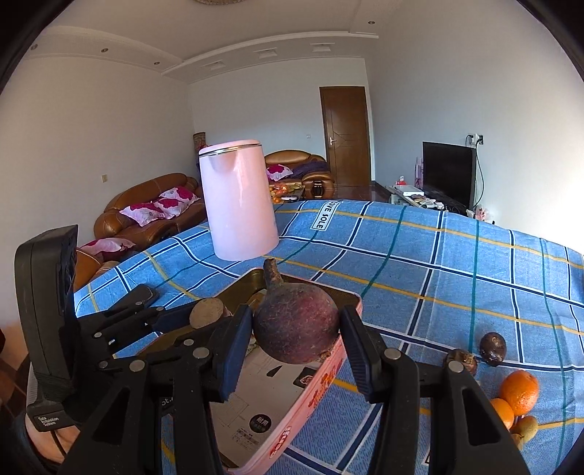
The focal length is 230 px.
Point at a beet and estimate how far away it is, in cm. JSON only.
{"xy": [296, 317], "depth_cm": 10.3}
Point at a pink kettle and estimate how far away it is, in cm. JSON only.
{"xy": [238, 200], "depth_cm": 37.4}
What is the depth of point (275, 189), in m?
2.534
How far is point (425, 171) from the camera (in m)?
1.774
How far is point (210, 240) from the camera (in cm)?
48.7
